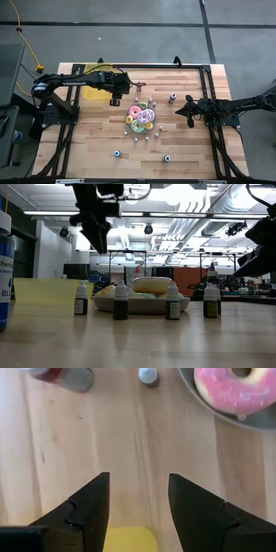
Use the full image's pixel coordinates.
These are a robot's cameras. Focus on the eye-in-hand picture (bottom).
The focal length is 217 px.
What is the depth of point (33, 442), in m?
0.283
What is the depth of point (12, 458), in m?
0.294
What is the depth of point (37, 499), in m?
0.289
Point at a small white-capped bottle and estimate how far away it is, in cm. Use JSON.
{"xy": [148, 373], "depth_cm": 20.0}
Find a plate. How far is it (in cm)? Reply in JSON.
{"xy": [190, 381], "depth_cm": 20.5}
